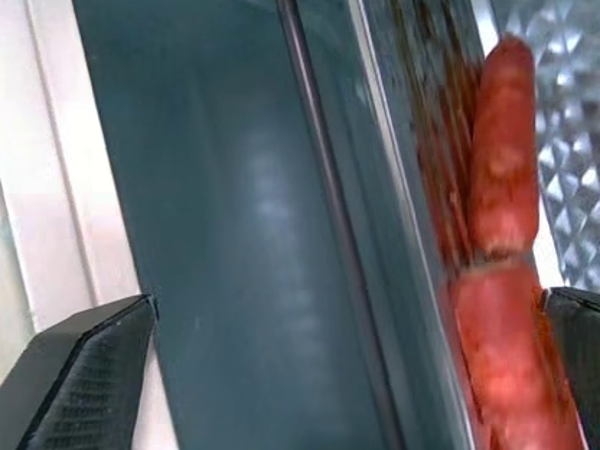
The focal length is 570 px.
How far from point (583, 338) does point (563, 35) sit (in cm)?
16.2

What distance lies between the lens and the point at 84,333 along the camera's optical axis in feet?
0.258

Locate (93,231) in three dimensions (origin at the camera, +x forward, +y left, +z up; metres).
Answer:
(0.101, 0.036, -0.001)

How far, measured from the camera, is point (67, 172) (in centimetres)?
10.1

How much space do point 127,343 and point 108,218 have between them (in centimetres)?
2.4

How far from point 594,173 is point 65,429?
0.202 meters

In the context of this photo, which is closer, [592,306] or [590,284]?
[592,306]

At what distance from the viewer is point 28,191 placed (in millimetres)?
96

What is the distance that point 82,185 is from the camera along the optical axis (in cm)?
10.2

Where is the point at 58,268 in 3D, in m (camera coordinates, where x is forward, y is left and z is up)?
(0.095, 0.040, -0.007)

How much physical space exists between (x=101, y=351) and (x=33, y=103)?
4.8cm

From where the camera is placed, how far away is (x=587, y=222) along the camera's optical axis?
0.691 feet

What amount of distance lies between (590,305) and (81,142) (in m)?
0.090

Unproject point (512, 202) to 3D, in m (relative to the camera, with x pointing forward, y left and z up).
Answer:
(0.133, -0.050, 0.005)

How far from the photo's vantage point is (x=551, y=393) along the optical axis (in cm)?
10.7

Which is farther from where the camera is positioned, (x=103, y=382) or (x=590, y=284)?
(x=590, y=284)

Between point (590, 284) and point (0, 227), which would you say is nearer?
point (0, 227)

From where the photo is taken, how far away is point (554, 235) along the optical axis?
0.216 m

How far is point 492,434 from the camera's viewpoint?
0.106m

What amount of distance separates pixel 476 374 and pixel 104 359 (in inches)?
2.73

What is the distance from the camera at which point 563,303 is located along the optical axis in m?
0.097
